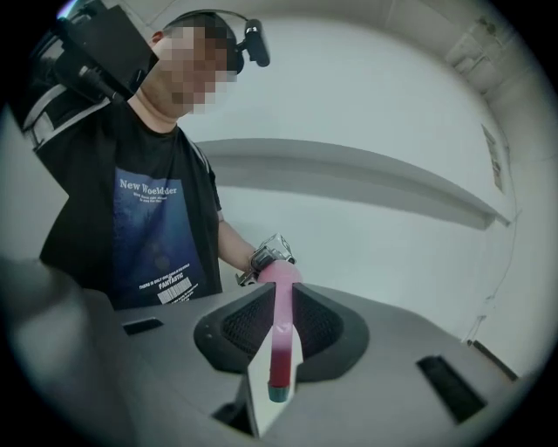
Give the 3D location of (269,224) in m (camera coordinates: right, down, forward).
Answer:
(-0.064, 0.025, 0.616)

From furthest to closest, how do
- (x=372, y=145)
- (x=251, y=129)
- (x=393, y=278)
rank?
(x=393, y=278), (x=251, y=129), (x=372, y=145)

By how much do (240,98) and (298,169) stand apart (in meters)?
0.434

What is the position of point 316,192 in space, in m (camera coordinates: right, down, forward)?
(0.152, -0.123, 0.589)

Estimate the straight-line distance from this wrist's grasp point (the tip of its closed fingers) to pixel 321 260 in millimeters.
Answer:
526

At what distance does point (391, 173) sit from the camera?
46.9 cm

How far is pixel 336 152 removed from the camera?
1.388ft

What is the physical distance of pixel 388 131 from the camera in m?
0.376

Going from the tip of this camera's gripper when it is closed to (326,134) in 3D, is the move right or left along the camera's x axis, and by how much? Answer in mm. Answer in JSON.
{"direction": "right", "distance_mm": 159}

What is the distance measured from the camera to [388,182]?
21.03 inches

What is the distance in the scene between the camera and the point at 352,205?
0.566m

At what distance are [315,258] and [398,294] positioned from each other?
0.528 metres

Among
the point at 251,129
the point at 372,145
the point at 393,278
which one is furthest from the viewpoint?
the point at 393,278

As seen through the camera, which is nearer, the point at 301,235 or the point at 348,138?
the point at 348,138

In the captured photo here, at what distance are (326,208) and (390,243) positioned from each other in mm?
364

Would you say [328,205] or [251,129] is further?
[328,205]

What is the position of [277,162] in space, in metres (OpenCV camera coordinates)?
(-0.028, -0.272, 0.607)

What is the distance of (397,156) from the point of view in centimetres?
37.3

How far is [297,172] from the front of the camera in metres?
0.598

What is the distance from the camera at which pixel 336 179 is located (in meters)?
0.574

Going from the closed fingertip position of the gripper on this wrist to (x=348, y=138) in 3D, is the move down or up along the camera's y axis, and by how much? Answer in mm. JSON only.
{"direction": "up", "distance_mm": 340}

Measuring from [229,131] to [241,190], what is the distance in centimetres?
27.9

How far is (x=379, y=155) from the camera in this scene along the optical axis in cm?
38.7

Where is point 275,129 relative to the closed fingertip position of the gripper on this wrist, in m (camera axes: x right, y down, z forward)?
(-0.024, -0.386, 0.331)

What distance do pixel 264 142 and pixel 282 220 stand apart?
1.102ft

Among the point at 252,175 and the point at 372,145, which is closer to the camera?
the point at 372,145

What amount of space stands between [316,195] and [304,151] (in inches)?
8.00
